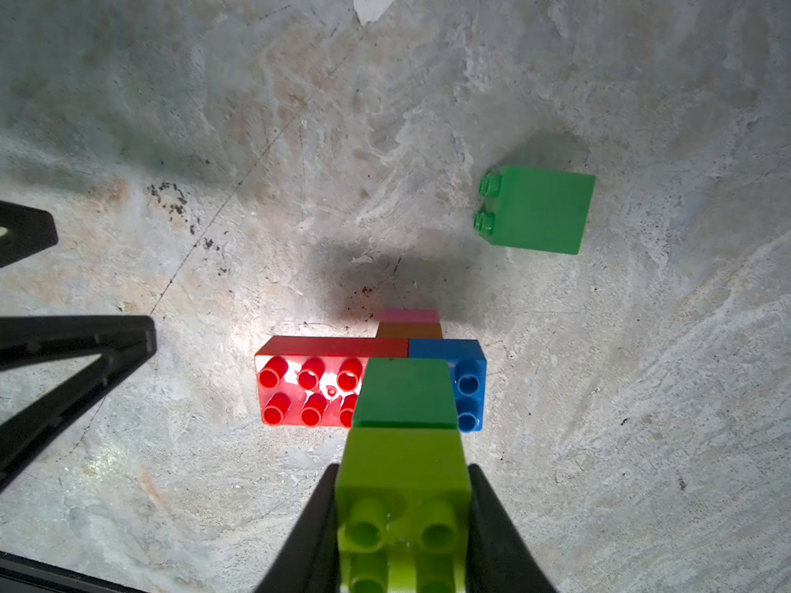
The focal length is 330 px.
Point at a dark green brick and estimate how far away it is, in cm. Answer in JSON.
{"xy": [405, 392], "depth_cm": 10.8}
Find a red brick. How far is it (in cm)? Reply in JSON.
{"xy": [308, 385], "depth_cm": 13.7}
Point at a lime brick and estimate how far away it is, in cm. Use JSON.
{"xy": [403, 478], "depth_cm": 7.6}
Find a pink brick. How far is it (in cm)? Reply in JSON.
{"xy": [409, 316], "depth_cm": 18.3}
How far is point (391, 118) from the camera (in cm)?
16.7
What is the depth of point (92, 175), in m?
0.180
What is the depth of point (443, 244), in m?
0.181
